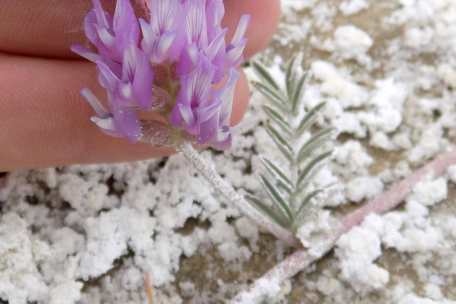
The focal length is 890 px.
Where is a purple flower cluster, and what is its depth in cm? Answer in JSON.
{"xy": [168, 50], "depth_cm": 9.6}
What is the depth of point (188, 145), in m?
0.101
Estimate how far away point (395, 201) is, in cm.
11.8
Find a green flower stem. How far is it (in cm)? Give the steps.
Pixel: (231, 193)
Edges: (176, 144), (298, 246)
Size in pixels = sqrt((298 - 176)**2 + (246 - 144)**2) = 159 px
Actual size ~ 1.9 cm
Depth = focal length * actual size / size in pixels = 890 * 1.9 / 159 = 10.6 cm
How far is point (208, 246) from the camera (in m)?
0.117
